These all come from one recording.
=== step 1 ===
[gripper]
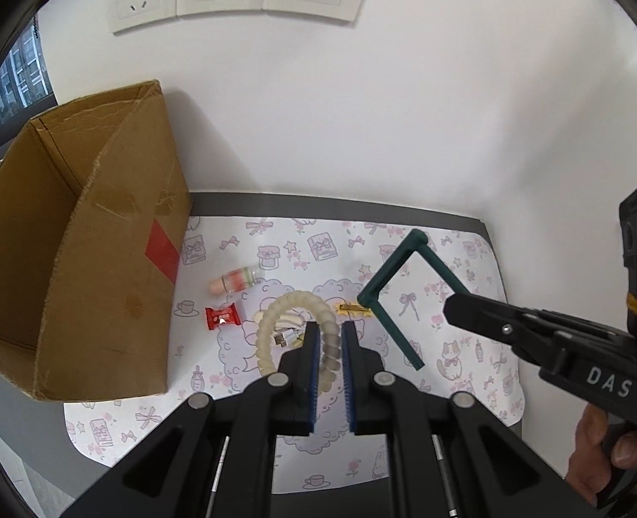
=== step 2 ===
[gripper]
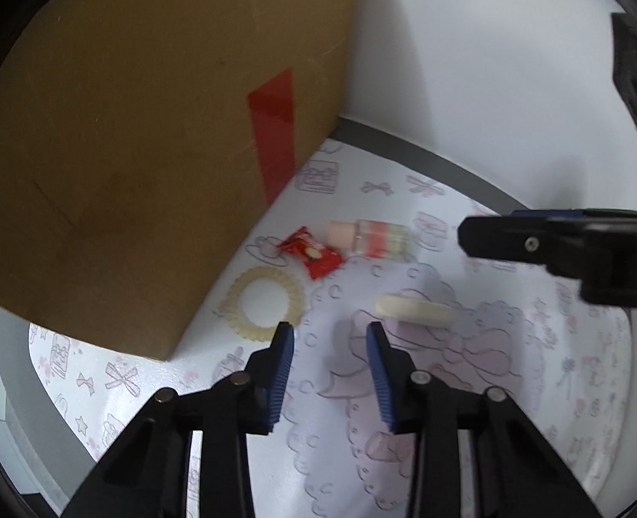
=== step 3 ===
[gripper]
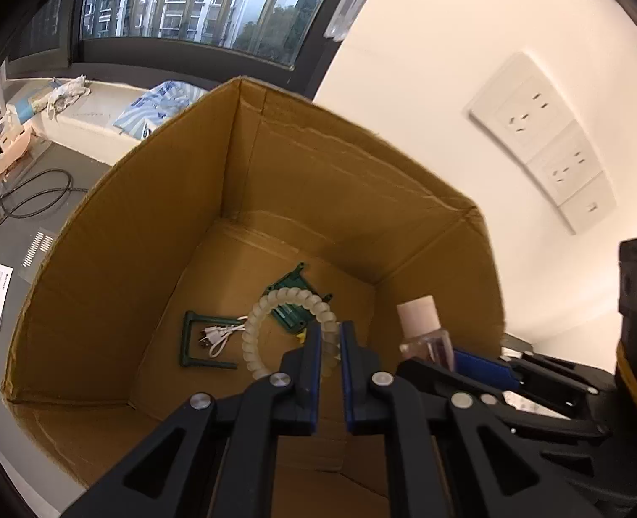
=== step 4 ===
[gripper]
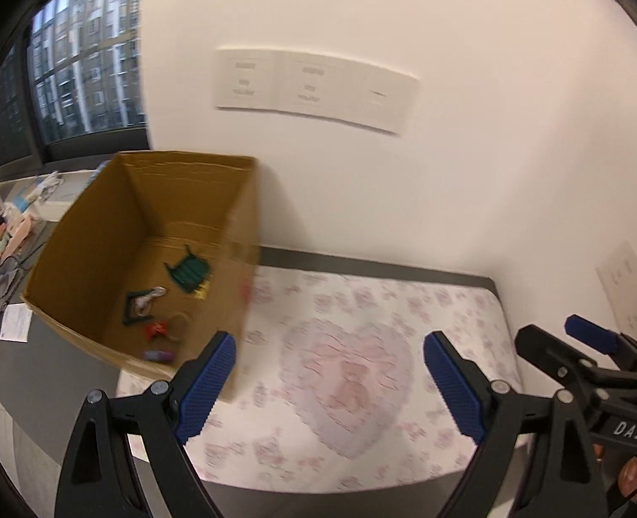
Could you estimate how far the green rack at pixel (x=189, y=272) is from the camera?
Approximately 16 in
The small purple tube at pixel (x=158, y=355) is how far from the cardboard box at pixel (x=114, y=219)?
Approximately 9 in
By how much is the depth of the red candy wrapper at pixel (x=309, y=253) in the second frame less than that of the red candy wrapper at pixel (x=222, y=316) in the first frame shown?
5 in
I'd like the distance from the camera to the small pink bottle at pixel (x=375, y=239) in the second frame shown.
Approximately 7 in
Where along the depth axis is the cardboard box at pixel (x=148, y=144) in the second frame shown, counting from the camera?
Approximately 3 in
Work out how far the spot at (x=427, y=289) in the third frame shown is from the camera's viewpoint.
Approximately 10 in
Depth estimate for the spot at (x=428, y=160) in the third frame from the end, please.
Approximately 10 in
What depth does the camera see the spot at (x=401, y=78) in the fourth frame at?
Approximately 10 in
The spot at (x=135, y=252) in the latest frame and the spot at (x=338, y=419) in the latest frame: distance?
Approximately 19 in
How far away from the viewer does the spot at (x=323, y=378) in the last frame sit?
Approximately 15 in
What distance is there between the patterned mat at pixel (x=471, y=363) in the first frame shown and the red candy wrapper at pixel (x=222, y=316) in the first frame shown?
Approximately 15 in
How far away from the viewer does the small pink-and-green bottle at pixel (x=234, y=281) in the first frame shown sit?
Approximately 12 in
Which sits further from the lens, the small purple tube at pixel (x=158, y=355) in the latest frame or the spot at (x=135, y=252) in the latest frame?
The spot at (x=135, y=252) in the latest frame
